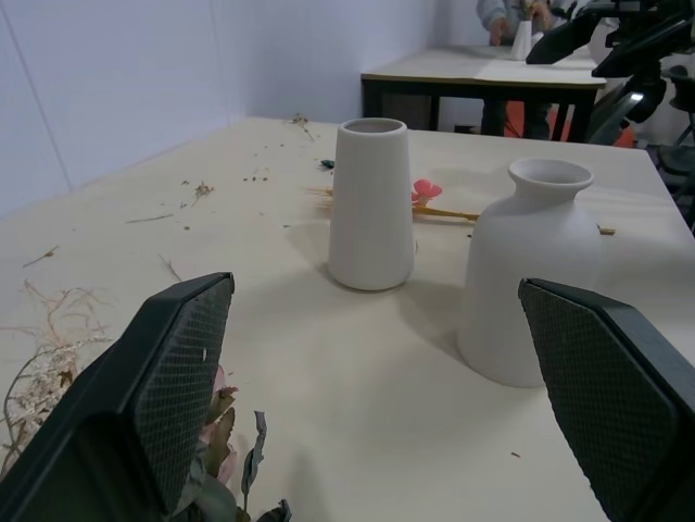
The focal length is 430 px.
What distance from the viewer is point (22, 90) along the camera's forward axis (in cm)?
52.7

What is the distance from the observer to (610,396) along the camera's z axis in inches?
2.76

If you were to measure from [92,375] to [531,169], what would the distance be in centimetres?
24.5

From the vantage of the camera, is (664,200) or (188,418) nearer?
(188,418)

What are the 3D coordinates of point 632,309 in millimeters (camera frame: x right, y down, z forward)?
(51, 8, 75)

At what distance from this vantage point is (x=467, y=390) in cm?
28.0

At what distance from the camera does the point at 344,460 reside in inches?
9.44

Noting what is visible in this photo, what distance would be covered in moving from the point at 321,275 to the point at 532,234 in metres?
0.211

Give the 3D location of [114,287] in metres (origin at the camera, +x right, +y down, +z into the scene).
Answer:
(-0.215, 0.023, 0.393)

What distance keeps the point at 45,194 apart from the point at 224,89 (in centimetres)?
38.1

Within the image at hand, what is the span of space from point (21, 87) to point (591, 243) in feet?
2.121

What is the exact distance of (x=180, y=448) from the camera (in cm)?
7.2

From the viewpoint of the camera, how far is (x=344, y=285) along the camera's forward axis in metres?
0.384

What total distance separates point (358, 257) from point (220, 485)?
205mm

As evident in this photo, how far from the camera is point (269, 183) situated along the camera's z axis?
612 mm

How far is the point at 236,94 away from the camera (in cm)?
84.9

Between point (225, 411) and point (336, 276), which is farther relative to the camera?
point (336, 276)

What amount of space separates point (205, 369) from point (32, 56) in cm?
63.8

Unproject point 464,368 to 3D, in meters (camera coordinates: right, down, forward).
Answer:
(0.081, 0.073, 0.297)

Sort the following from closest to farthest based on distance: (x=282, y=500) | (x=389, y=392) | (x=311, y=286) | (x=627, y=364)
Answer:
1. (x=627, y=364)
2. (x=282, y=500)
3. (x=389, y=392)
4. (x=311, y=286)

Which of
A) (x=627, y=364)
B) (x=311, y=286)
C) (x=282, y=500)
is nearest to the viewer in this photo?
(x=627, y=364)

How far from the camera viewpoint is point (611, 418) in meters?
0.070

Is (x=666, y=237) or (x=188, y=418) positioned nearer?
(x=188, y=418)
